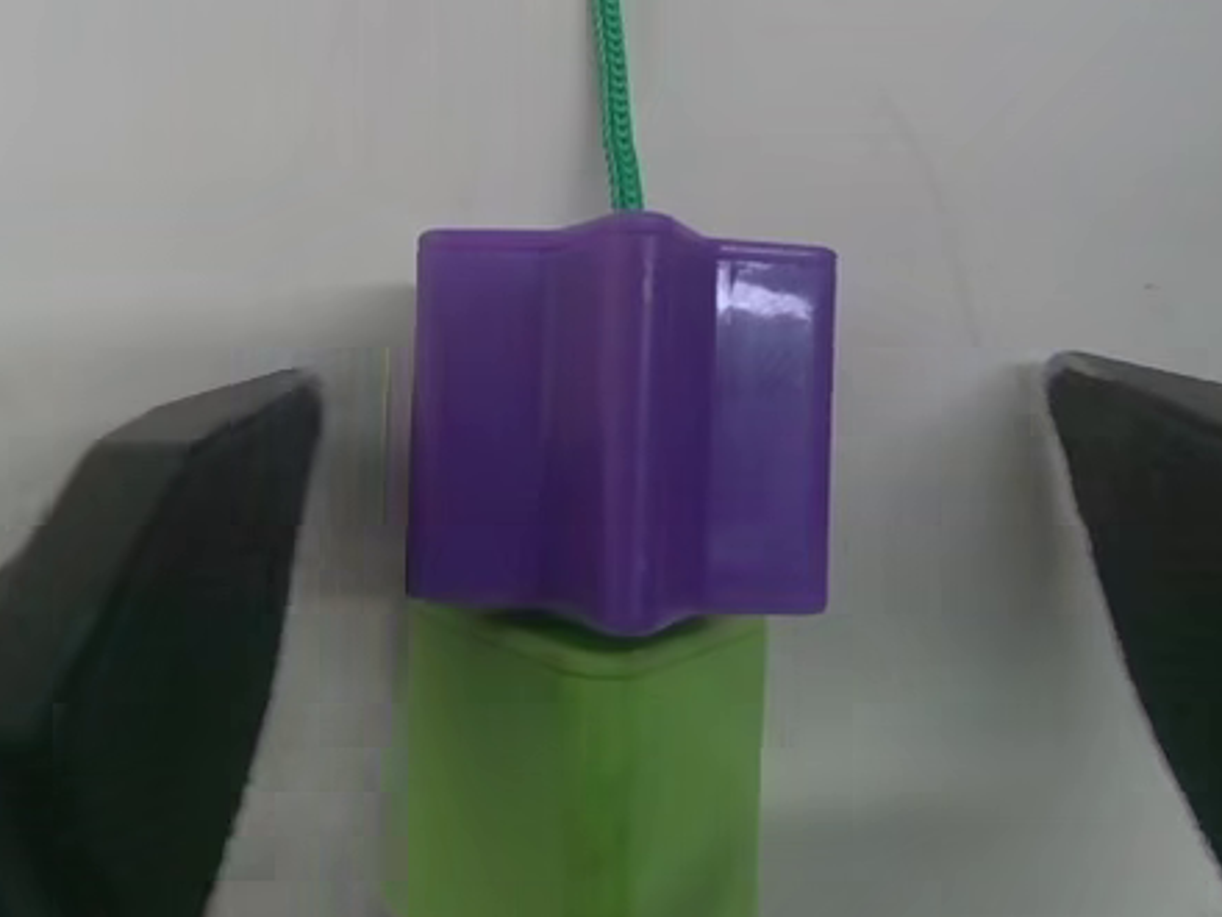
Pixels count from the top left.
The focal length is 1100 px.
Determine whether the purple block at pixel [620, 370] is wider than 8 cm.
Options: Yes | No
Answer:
No
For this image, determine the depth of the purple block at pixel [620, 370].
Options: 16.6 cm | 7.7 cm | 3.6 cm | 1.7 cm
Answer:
7.7 cm
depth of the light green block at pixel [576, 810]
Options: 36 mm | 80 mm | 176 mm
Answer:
80 mm
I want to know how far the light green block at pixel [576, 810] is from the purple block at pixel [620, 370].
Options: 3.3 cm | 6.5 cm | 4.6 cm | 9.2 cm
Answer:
3.3 cm
